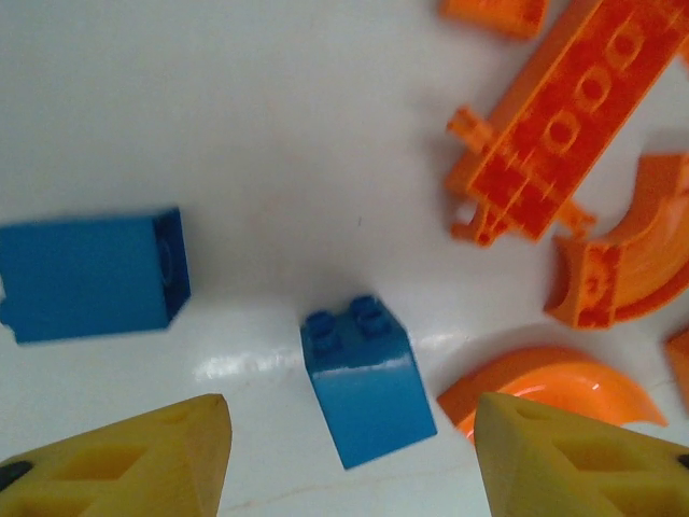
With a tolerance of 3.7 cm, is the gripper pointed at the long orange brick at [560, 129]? No
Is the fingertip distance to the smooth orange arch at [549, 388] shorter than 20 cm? Yes
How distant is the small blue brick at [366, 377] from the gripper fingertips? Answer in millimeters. I estimate 31 mm.
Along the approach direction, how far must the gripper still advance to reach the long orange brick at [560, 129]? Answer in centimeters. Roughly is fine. 7 cm ahead.
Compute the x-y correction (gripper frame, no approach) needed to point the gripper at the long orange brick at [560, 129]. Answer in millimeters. Go 65 mm right and 51 mm up.
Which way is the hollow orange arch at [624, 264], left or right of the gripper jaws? From what I can see, right.
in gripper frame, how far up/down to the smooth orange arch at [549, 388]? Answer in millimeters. Go 40 mm down.
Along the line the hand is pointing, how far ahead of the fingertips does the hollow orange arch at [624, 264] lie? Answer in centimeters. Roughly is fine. Still 7 cm.
